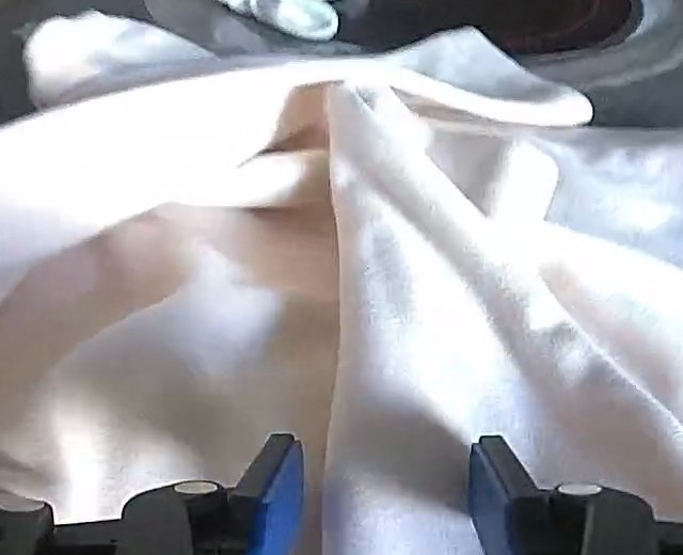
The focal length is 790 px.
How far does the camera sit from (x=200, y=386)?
0.599ft

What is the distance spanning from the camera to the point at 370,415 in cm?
16.3

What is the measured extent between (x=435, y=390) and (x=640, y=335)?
2.21 inches

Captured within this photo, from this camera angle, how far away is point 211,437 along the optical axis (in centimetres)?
17.3

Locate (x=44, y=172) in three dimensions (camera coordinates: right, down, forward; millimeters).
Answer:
(-80, -28, 201)

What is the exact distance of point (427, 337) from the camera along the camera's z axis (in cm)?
17.4

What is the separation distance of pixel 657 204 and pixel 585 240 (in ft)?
0.195

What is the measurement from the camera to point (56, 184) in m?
0.204

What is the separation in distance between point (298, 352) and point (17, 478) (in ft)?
0.239

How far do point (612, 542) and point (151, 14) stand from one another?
37.4cm

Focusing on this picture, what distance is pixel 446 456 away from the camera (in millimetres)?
158

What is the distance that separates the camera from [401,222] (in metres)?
0.191

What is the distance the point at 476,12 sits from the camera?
39.4 cm

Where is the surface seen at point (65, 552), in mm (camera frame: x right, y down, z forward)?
(-34, 33, 88)

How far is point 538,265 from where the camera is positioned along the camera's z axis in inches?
7.81

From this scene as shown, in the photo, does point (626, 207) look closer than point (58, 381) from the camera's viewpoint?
No

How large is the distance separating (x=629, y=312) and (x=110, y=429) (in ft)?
0.419

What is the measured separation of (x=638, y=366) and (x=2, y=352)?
15.6 cm

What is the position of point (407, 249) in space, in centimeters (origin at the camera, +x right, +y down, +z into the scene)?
(1.5, -0.7, 18.6)
